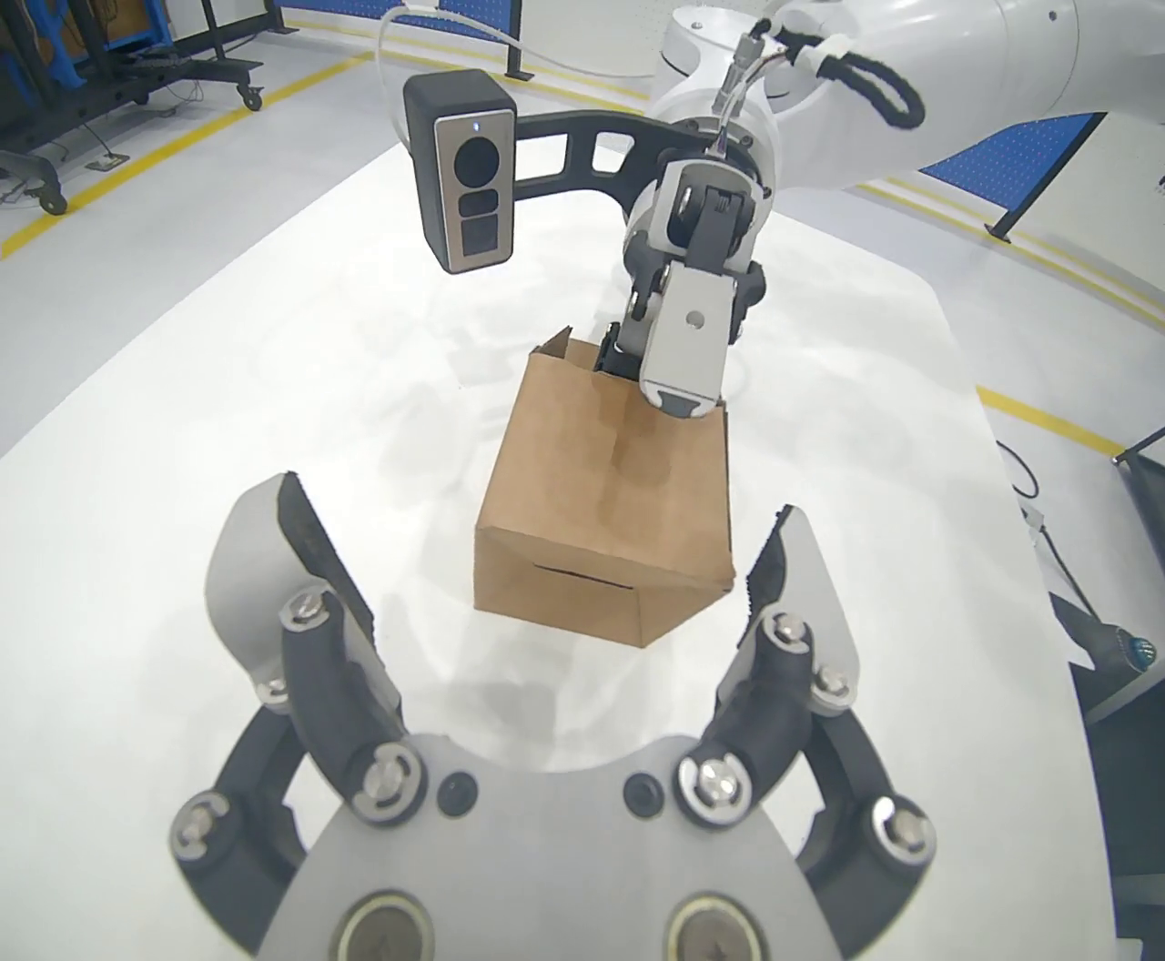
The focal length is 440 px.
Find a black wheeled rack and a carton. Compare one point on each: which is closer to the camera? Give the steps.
Black wheeled rack: pixel (136, 71), depth ≈ 140.2 cm
Carton: pixel (604, 482), depth ≈ 14.5 cm
Depths: 14.5 < 140.2
Closer to the camera: carton
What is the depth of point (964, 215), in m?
2.262
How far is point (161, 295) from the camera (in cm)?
107.8
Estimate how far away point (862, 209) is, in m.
2.113
